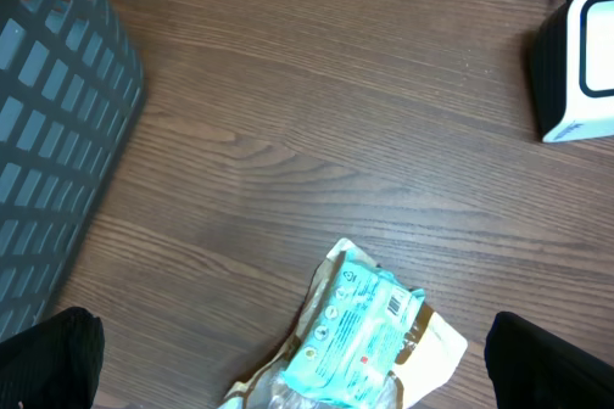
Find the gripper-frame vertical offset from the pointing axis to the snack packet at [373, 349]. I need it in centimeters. The up/down offset of the snack packet at [373, 349] from the tool axis, in the gripper's own frame, is 19.3 cm down.
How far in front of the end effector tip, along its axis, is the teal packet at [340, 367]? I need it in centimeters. Moving straight along its axis, the tool tip reaches the level of the teal packet at [340, 367] after 16.1 cm.
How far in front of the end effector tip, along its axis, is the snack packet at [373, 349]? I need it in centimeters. Moving straight along its axis, the tool tip reaches the level of the snack packet at [373, 349] after 16.9 cm.
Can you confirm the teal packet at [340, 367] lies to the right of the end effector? Yes.
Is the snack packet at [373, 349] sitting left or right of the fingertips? To reach the snack packet at [373, 349], the hand has to go right.
